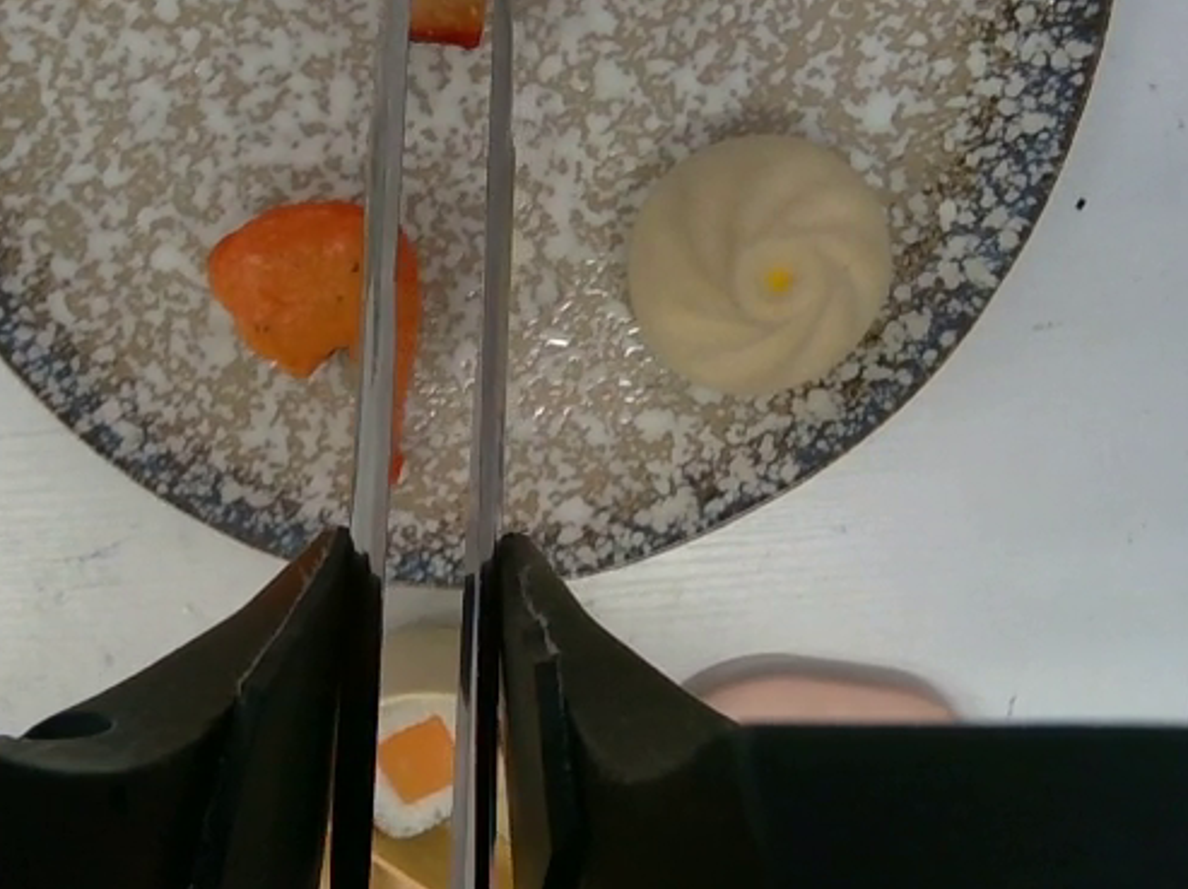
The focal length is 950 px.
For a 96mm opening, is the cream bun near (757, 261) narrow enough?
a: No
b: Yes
b
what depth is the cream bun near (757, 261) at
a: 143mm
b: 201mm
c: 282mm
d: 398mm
b
